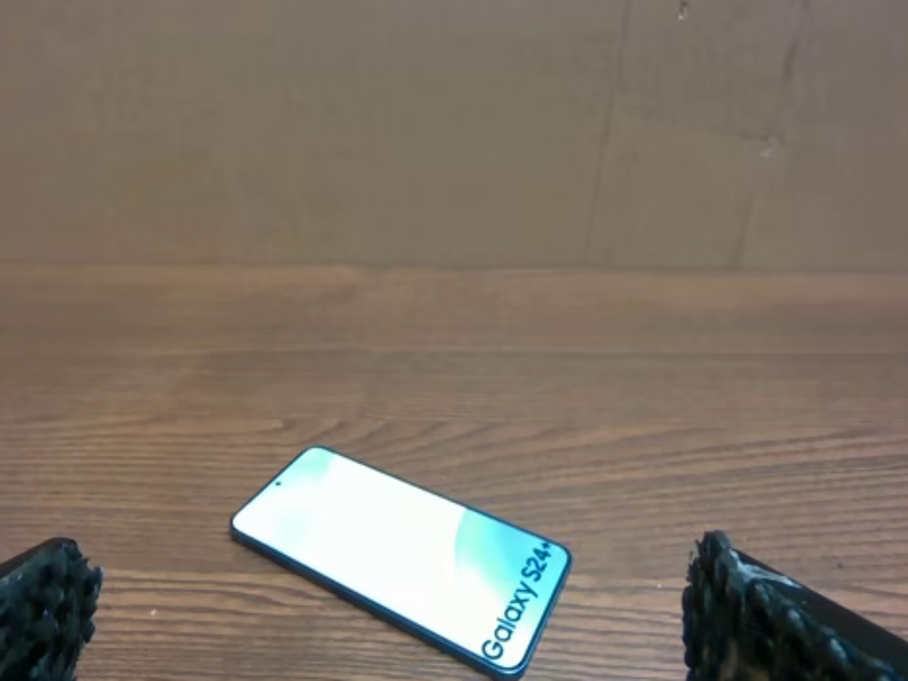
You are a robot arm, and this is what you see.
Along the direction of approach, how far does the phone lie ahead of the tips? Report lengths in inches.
5.9 inches from the fingertips.
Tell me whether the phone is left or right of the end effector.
Easy: right.
